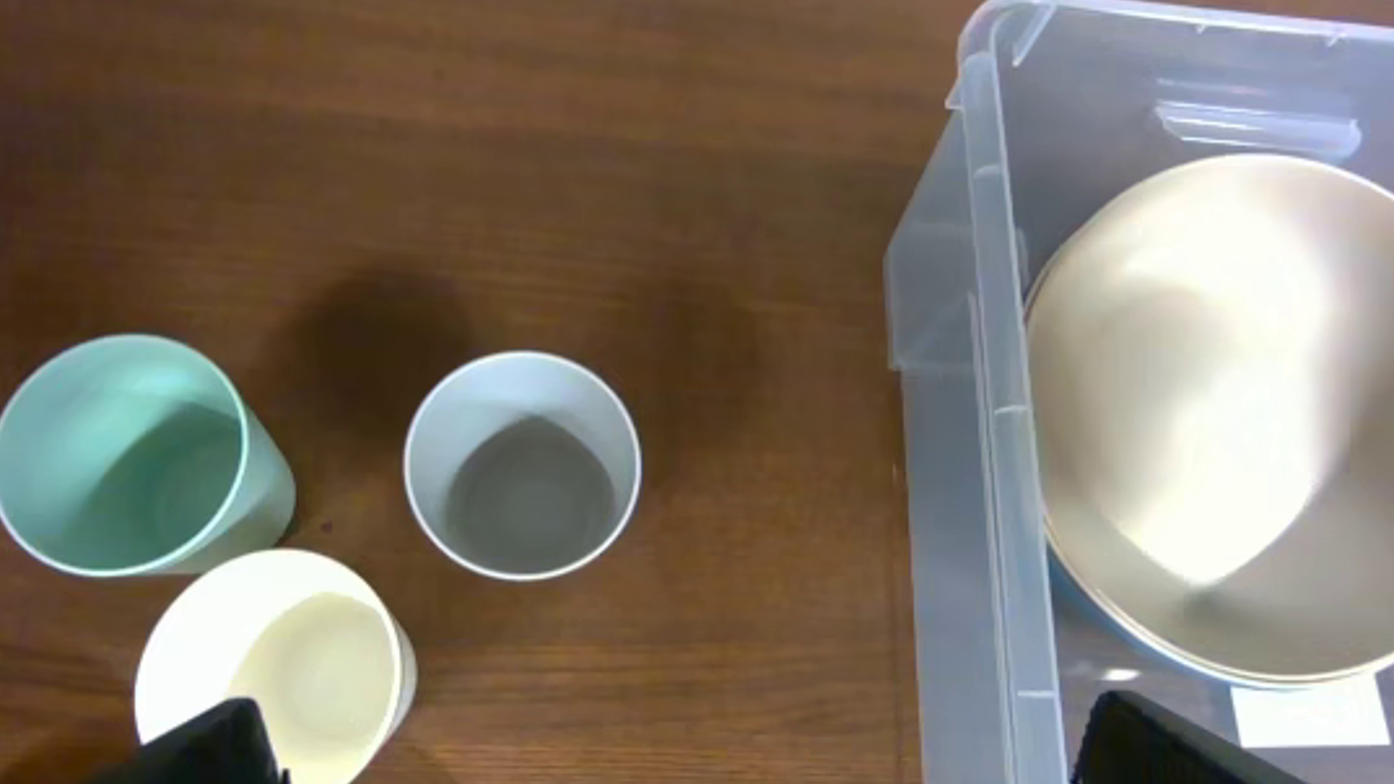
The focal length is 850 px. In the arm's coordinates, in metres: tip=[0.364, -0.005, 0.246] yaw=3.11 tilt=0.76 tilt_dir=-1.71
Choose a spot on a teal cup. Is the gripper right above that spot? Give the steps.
Teal cup: at (141, 478)
Going straight down, the gripper lands at: (612, 712)
Offset right in the picture ≈ -0.190 m
Offset up in the picture ≈ 0.085 m
Picture right, in the arm's axes = (cos(yaw), sin(yaw)) = (cos(3.11), sin(3.11)) = (-1.000, 0.032)
Picture up, in the arm's axes = (-sin(yaw), cos(yaw)) = (-0.032, -1.000)
Move = offset right * picture right + offset up * picture up = -0.190 * (-1.000, 0.032) + 0.085 * (-0.032, -1.000) = (0.187, -0.091) m
Goal = tip + move = (0.364, -0.005) + (0.187, -0.091) = (0.551, -0.096) m
Distance to move = sqrt(0.187^2 + (-0.091)^2) = 0.208 m
Lined up (within 0.02 m)? 0.208 >= 0.02, so no
